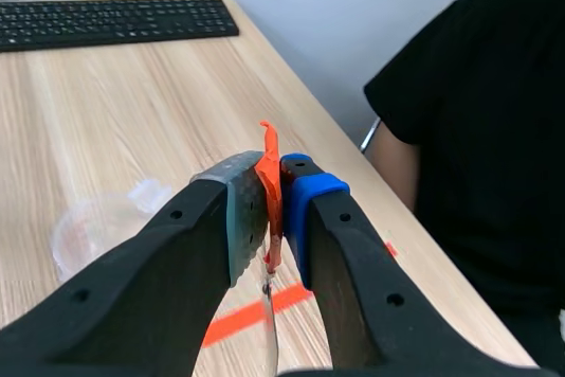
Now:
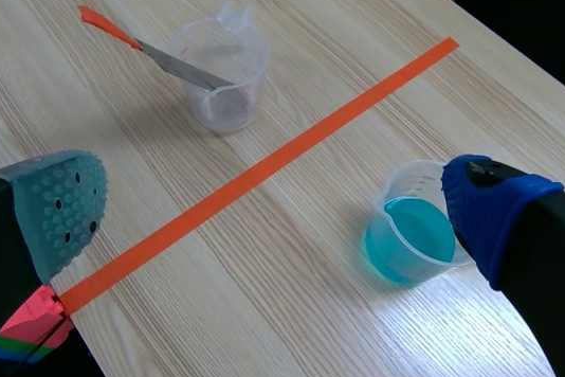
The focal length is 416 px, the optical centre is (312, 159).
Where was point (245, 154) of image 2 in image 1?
hidden
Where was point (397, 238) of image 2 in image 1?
out of view
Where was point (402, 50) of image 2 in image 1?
hidden
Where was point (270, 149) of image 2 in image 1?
hidden
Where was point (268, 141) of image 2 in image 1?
hidden
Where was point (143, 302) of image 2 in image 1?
out of view
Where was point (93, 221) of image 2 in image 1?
on the gripper
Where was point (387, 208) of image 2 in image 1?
out of view
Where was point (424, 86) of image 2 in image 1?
hidden
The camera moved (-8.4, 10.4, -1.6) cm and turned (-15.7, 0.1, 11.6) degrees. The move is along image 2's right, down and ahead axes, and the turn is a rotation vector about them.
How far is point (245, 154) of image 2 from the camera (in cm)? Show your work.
Match in image 1: hidden, so can't triangulate
Depth ~ 43.7 cm
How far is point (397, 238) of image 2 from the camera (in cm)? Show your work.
Match in image 1: out of view, so can't triangulate
Depth ~ 31.6 cm
